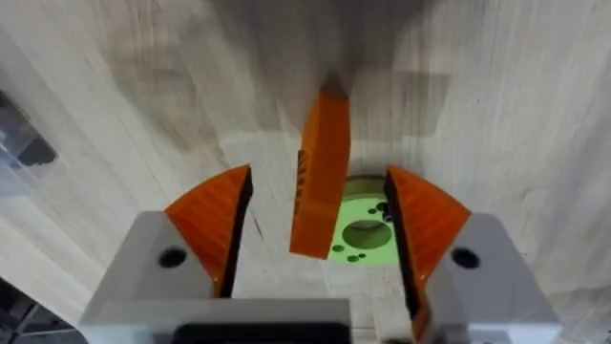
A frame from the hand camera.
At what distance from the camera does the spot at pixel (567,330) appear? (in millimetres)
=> 403 mm.
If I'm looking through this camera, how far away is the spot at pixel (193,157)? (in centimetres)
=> 25.0 cm.
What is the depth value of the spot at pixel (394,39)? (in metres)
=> 0.186 m.
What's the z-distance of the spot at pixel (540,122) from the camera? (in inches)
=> 8.5 in.
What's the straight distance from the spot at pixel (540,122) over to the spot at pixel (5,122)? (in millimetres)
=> 334 mm.
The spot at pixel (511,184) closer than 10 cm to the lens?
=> No.
